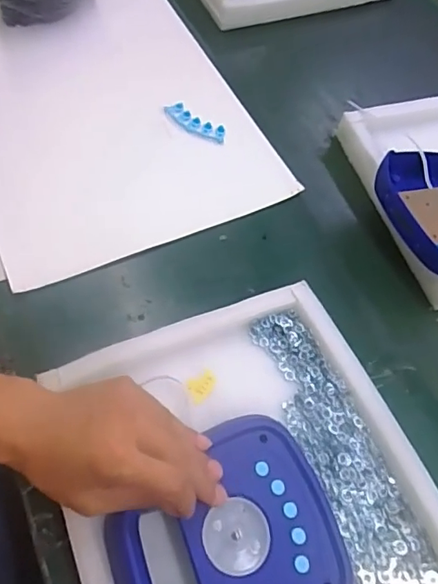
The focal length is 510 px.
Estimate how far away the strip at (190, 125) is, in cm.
69.9
